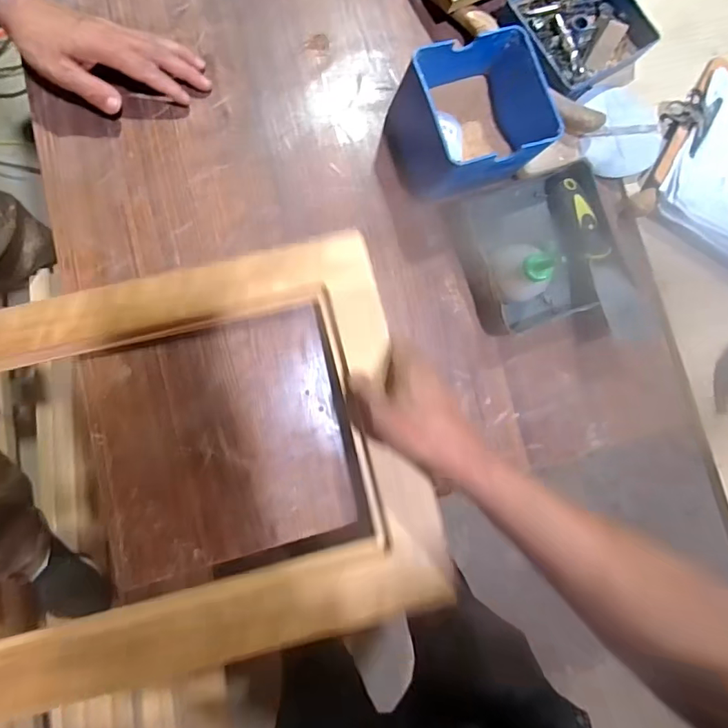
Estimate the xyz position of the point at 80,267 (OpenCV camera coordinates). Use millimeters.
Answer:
(-301, -102, 451)

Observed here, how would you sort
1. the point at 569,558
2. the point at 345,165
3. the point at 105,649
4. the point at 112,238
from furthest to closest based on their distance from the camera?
the point at 345,165 → the point at 112,238 → the point at 105,649 → the point at 569,558

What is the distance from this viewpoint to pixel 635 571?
1.061 feet

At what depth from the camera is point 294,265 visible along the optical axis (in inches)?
18.11

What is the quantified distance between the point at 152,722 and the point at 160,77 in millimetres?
1159

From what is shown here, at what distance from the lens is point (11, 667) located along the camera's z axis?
0.389 m

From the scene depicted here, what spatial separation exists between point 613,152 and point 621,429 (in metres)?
0.324

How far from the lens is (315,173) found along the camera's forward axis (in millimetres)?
497

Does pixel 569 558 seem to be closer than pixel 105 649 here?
Yes

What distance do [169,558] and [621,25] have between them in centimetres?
74.9

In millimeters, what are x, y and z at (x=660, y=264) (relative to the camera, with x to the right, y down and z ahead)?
(339, -122, 572)

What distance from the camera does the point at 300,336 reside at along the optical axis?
497 millimetres

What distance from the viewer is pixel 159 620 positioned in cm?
43.1

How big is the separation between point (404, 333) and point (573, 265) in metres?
0.206

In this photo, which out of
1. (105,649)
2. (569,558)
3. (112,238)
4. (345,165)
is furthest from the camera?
(345,165)

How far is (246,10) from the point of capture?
0.479 meters

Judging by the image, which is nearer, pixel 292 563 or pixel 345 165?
pixel 292 563

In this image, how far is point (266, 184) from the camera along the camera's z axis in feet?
1.593

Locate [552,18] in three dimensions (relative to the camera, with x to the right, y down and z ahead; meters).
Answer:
(0.221, -0.412, 0.529)

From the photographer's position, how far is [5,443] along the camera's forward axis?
977 mm

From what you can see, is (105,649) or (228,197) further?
(228,197)

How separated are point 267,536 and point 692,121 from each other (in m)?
0.667

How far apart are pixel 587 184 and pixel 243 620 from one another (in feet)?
1.827
